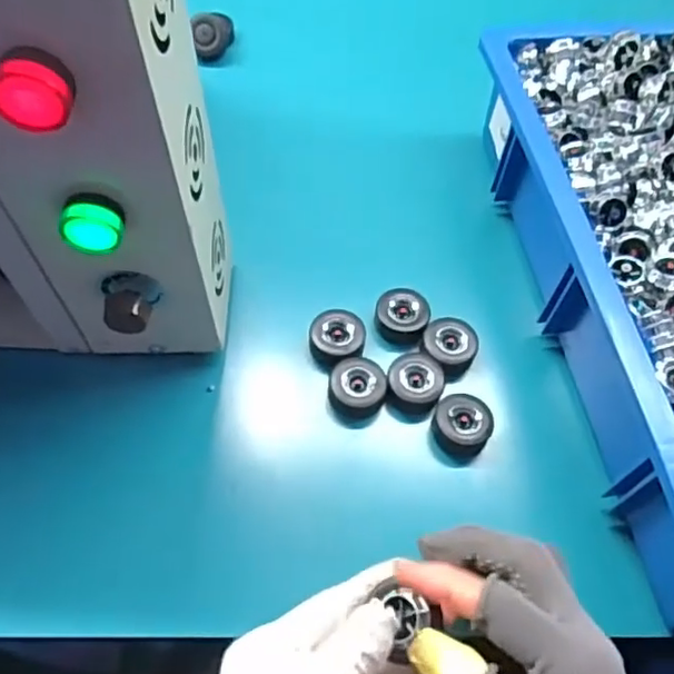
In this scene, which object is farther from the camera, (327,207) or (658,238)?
(327,207)

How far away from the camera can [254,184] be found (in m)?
0.77

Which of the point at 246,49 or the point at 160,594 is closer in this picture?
the point at 160,594

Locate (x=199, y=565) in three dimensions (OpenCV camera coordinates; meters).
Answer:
(-0.109, 0.181, 0.529)

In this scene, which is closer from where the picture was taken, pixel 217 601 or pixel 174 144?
pixel 174 144

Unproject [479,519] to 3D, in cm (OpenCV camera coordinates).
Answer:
(11.9, 15.3, 55.7)

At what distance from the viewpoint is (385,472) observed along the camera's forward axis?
615 millimetres

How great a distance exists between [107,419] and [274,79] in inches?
17.89

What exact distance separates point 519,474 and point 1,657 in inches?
34.82

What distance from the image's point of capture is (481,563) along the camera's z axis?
32.6 cm

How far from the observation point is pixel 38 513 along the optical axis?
45.9 cm

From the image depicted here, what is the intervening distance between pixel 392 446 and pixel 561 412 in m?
0.20

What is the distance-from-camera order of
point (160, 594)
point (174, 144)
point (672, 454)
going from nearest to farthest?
1. point (174, 144)
2. point (672, 454)
3. point (160, 594)

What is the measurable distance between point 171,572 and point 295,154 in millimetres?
482

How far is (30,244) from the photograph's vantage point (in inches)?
13.71

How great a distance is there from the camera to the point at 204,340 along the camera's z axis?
428 mm

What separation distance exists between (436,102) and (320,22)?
0.16 metres

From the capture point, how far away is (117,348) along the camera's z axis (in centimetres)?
43.1

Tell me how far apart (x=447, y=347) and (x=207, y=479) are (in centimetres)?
22.1

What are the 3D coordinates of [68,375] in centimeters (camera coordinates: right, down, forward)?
(-18.8, 2.7, 46.8)

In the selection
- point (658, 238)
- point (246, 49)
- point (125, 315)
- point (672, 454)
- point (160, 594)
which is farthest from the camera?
point (246, 49)

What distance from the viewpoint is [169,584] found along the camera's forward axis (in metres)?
0.51

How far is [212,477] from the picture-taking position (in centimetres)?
53.5
